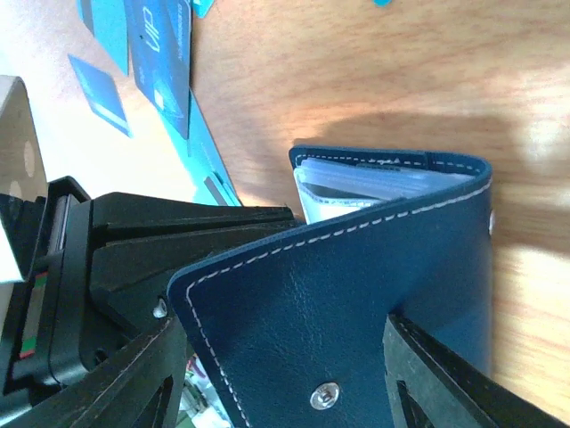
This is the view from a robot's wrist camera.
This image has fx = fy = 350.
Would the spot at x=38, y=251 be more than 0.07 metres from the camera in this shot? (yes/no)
Yes.
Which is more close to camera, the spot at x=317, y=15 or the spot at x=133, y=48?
The spot at x=317, y=15.
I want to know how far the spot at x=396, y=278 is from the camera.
~0.088 metres.
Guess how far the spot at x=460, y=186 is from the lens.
~0.084 metres.
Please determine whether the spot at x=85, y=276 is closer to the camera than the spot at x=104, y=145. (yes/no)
Yes.
